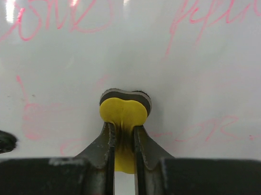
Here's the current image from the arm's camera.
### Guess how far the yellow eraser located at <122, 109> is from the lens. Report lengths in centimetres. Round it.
12 cm

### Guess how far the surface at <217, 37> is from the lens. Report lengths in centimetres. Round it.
13 cm

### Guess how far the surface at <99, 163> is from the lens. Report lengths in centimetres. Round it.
7 cm

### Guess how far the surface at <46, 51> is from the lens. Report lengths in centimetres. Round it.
12 cm

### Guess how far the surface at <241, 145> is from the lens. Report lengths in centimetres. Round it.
19 cm

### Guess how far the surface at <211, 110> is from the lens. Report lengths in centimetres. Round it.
16 cm

